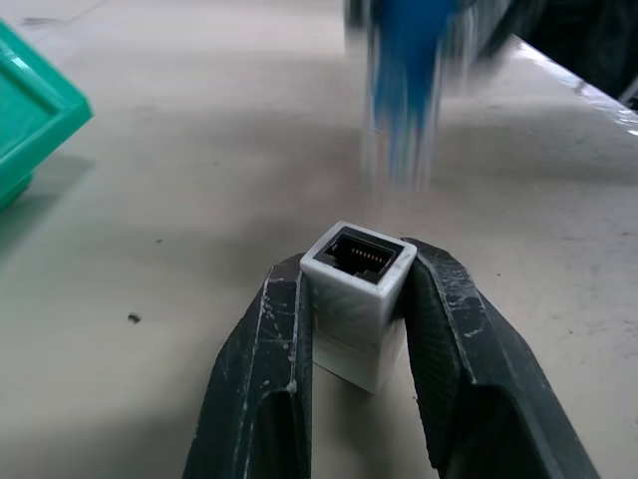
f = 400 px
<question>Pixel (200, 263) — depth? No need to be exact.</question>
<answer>12 cm.</answer>
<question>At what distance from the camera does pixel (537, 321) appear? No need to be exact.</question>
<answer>11 cm.</answer>
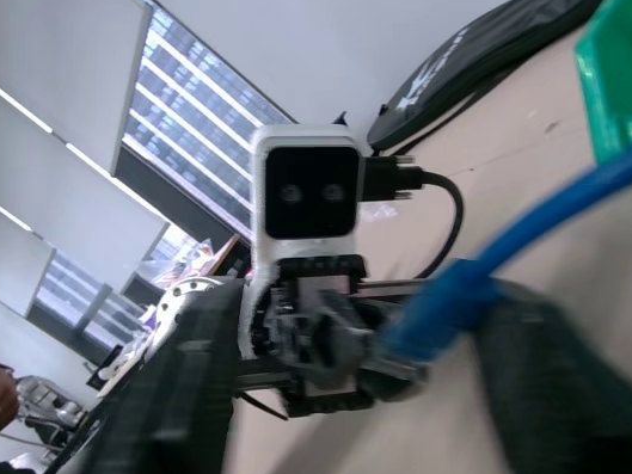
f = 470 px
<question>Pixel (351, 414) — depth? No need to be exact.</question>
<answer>28 cm.</answer>
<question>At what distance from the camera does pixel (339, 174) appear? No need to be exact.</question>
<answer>19 cm.</answer>
